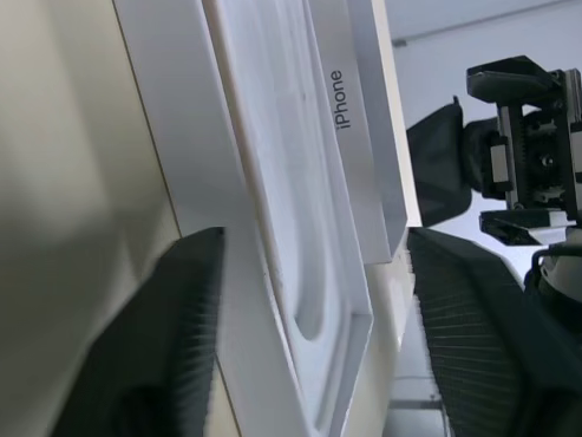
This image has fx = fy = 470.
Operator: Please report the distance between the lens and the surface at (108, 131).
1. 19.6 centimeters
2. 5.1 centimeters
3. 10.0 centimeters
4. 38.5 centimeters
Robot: 3
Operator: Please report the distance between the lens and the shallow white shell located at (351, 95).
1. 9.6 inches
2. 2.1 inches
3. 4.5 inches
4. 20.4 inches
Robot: 1
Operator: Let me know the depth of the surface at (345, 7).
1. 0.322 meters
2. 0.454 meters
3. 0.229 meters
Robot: 3
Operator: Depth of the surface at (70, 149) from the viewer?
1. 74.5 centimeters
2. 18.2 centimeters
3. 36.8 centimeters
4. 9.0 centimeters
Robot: 4
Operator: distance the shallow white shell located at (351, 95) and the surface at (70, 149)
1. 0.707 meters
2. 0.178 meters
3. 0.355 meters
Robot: 2
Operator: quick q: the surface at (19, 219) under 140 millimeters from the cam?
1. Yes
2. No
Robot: 1
